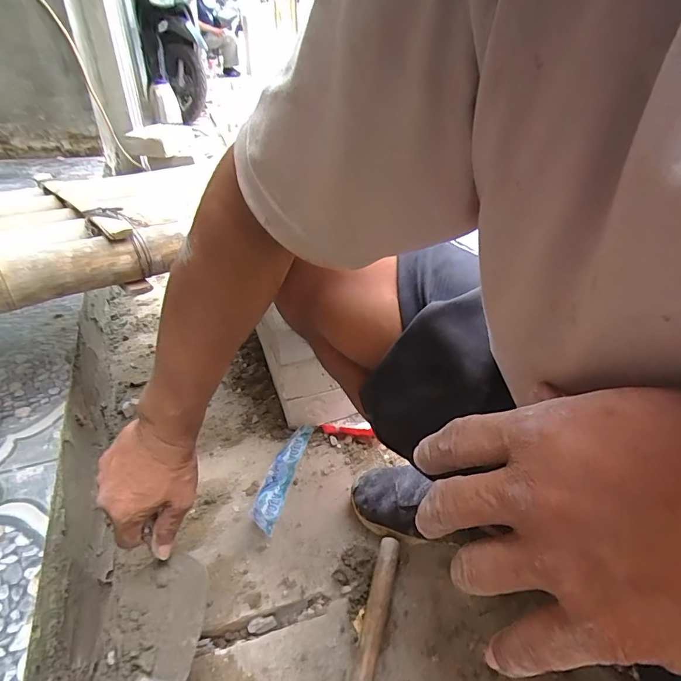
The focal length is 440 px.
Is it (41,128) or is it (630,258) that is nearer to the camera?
(630,258)

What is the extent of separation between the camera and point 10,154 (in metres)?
1.346

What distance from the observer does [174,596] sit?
0.442m

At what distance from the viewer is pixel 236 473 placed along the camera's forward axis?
68.7cm

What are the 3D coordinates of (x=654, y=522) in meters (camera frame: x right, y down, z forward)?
(0.092, 0.053, 0.129)

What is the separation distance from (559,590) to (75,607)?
1.600 feet

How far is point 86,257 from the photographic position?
0.465 meters

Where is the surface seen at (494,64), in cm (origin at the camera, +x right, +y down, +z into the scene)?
(5.7, -10.3, 16.3)

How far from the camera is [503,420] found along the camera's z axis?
183 millimetres

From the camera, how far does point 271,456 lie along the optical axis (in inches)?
28.05

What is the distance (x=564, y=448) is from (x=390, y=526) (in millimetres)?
491

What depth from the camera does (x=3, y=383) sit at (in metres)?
0.557

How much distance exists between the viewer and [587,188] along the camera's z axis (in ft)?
0.556

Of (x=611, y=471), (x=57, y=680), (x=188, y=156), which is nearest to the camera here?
(x=611, y=471)

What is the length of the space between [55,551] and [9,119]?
1.417 m

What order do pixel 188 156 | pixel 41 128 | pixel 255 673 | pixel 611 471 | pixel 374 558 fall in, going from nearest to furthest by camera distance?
1. pixel 611 471
2. pixel 255 673
3. pixel 374 558
4. pixel 41 128
5. pixel 188 156

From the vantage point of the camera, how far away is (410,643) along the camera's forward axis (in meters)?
0.502

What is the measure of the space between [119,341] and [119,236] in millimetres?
532

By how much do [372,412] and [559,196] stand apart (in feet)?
0.889

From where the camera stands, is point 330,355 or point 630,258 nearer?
point 630,258

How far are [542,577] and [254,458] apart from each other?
601 millimetres

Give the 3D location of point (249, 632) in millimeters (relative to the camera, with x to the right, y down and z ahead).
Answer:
(-110, 354, 532)

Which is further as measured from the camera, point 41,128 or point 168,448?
point 41,128
